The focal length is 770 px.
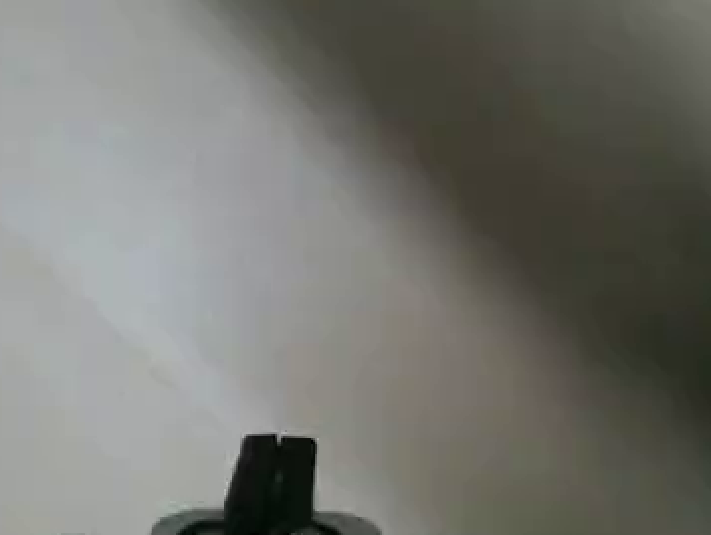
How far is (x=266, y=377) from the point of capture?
45.1cm

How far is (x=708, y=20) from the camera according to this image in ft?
1.37

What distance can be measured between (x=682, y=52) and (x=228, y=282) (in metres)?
0.28

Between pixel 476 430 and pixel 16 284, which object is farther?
pixel 476 430

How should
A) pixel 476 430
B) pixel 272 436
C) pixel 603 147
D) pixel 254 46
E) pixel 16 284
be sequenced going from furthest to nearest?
1. pixel 476 430
2. pixel 603 147
3. pixel 16 284
4. pixel 254 46
5. pixel 272 436

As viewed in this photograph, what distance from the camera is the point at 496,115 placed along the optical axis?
41.6 cm

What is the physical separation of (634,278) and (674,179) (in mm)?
63

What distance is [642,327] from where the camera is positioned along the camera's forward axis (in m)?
0.48

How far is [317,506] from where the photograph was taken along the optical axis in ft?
1.61

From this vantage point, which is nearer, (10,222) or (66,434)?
(10,222)

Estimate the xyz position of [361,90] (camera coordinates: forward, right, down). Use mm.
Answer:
(398, 3, -93)

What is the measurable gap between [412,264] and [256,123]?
12.0 cm

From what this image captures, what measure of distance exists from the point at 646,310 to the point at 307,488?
0.40 meters

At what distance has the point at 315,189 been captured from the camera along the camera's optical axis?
414 millimetres

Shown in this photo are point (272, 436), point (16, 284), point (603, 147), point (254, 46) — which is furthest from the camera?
point (603, 147)

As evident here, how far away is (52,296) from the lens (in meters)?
0.41

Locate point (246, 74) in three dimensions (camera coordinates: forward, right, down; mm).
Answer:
(384, -56, -98)

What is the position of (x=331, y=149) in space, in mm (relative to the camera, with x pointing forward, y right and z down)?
(407, -13, -63)

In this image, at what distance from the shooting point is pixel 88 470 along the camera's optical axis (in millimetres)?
454

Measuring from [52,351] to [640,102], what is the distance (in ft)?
1.16

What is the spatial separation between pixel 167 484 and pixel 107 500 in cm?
3.7

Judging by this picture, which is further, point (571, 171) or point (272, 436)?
point (571, 171)

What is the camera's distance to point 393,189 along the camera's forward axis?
16.60 inches
